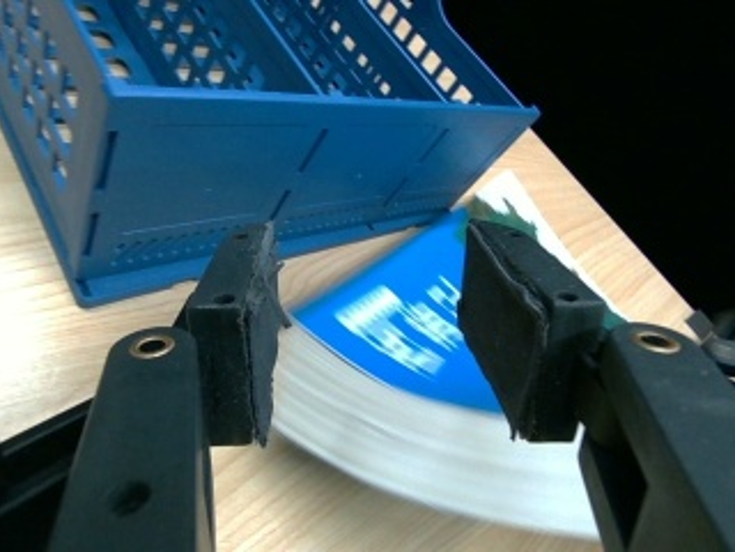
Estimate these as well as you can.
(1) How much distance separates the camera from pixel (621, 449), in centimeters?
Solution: Estimated at 7.5 centimeters.
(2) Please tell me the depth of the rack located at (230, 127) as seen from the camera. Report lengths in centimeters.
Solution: Looks like 16.3 centimeters.
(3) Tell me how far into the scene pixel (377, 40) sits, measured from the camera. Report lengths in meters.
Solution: That's 0.286 meters.
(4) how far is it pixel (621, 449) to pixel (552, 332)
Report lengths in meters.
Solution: approx 0.019 meters
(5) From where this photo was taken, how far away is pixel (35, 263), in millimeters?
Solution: It's about 185 millimeters away.
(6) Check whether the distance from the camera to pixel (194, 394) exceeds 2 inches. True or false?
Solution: True
